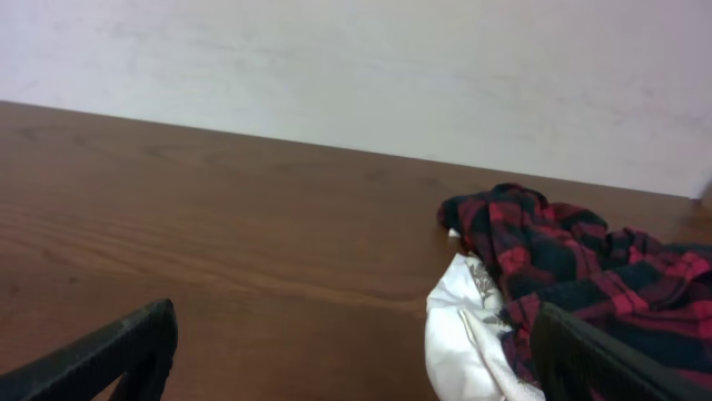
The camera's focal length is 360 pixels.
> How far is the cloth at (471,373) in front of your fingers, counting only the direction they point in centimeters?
11.0
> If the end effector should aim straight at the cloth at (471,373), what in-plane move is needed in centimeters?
8.4 right; 14.8 down
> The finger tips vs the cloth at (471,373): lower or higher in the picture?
higher
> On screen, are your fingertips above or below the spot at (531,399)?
above
